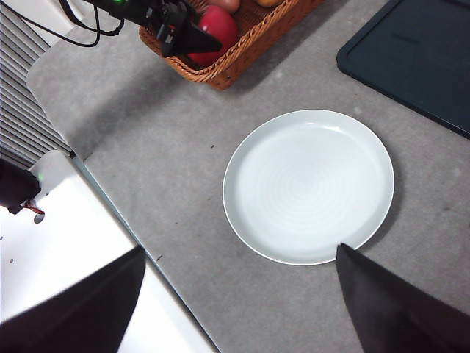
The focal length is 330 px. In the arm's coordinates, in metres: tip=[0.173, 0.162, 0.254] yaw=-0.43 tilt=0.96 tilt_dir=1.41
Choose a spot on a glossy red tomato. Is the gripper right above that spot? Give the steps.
Glossy red tomato: pixel (216, 21)
Where the gripper would land: (326, 327)
Gap right in the image ~ -0.089 m
Gap up in the image ~ 0.375 m
Image right, in the arm's axes = (cos(yaw), sin(yaw)) = (cos(-0.43), sin(-0.43)) = (0.909, -0.417)
Image up, in the arm's axes = (-sin(yaw), cos(yaw)) = (0.417, 0.909)
Move = gap right * image right + gap up * image up = -0.089 * (0.909, -0.417) + 0.375 * (0.417, 0.909) = (0.075, 0.378) m
Goal = tip + move = (0.173, 0.162) + (0.075, 0.378) = (0.248, 0.540) m
Length of the move = sqrt(0.075**2 + 0.378**2) = 0.385 m
Lined up (within 0.02 m)? 0.385 >= 0.02, so no
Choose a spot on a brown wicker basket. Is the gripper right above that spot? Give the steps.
Brown wicker basket: pixel (261, 25)
Where the gripper would land: (326, 327)
Gap right in the image ~ -0.027 m
Gap up in the image ~ 0.344 m
Image right, in the arm's axes = (cos(yaw), sin(yaw)) = (cos(-0.43), sin(-0.43)) = (0.909, -0.417)
Image up, in the arm's axes = (-sin(yaw), cos(yaw)) = (0.417, 0.909)
Move = gap right * image right + gap up * image up = -0.027 * (0.909, -0.417) + 0.344 * (0.417, 0.909) = (0.119, 0.324) m
Goal = tip + move = (0.173, 0.162) + (0.119, 0.324) = (0.292, 0.486) m
Length of the move = sqrt(0.119**2 + 0.324**2) = 0.345 m
Lined up (within 0.02 m)? 0.345 >= 0.02, so no
